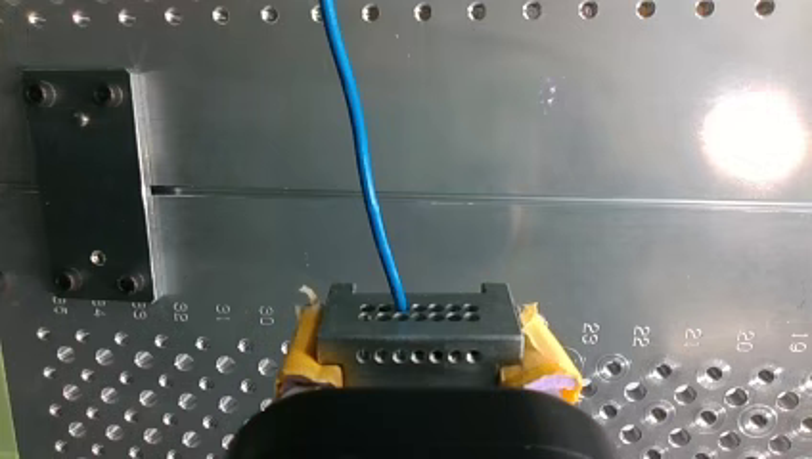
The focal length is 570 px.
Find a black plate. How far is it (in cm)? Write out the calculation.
Position in the image: (90, 180)
Edge pixels: (74, 72), (108, 299)
Size in the image = sqrt((108 - 74)**2 + (299 - 72)**2) = 230 px
Physical size ~ 9.7 cm
Depth = focal length * physical size / size in the image = 570 * 9.7 / 230 = 24.0 cm
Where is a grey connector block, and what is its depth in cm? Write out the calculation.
Position in the image: (418, 324)
Edge pixels: (316, 335), (521, 335)
Size in the image = 521 - 316 = 205 px
Physical size ~ 4.1 cm
Depth = focal length * physical size / size in the image = 570 * 4.1 / 205 = 11.4 cm
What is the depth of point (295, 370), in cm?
11.6
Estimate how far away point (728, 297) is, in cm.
22.8
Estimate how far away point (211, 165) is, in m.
0.24
